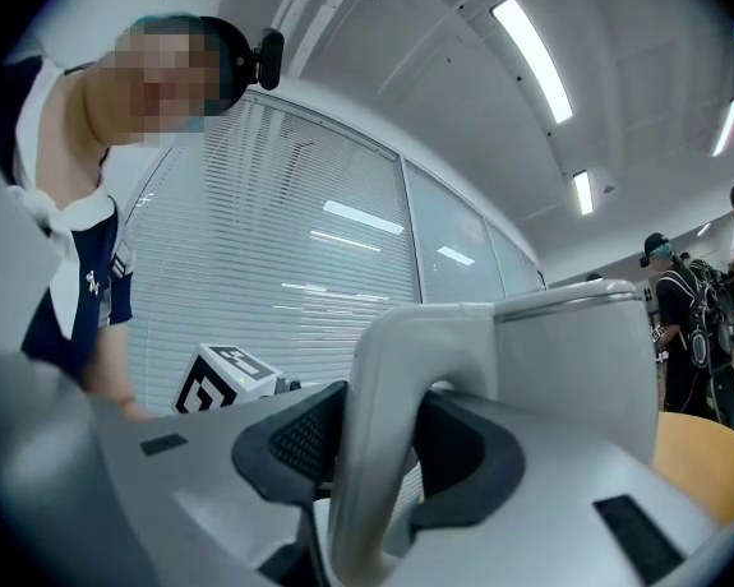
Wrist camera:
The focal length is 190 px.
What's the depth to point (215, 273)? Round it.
19 inches
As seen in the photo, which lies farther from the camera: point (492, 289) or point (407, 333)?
point (492, 289)
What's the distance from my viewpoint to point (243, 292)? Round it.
20 inches
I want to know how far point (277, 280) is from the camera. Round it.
22 inches
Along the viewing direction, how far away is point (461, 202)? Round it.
54 inches
